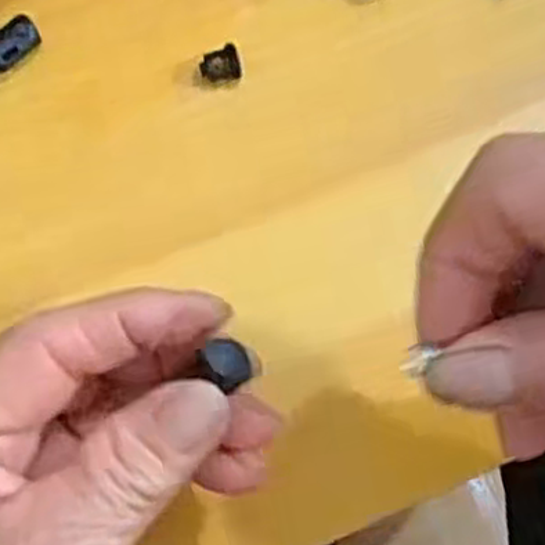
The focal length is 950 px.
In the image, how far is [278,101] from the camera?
322mm

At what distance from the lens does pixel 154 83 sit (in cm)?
32.4

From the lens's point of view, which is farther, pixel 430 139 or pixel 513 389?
pixel 430 139

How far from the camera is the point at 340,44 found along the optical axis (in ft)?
1.079

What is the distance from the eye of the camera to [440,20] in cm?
33.4

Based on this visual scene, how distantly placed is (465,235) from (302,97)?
14.2 cm

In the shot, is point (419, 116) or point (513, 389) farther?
point (419, 116)

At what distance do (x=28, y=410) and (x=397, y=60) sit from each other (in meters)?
0.182

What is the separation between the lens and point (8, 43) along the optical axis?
0.318 meters

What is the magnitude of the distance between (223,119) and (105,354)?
0.123 m

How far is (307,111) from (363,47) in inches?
1.24

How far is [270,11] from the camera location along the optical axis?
0.332m

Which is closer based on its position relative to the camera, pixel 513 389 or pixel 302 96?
pixel 513 389

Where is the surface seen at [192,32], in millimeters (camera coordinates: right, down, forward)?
(-28, -84, 330)

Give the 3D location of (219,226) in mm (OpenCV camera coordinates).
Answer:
(-18, -16, 317)

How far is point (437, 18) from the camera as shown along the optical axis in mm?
334

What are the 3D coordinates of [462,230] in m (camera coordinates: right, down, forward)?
(0.038, -0.009, 0.193)

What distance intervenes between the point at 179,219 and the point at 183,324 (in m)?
0.098

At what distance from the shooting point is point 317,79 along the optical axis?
0.324m

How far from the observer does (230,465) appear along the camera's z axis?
0.235 m

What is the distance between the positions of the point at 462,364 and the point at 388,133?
13.4 centimetres
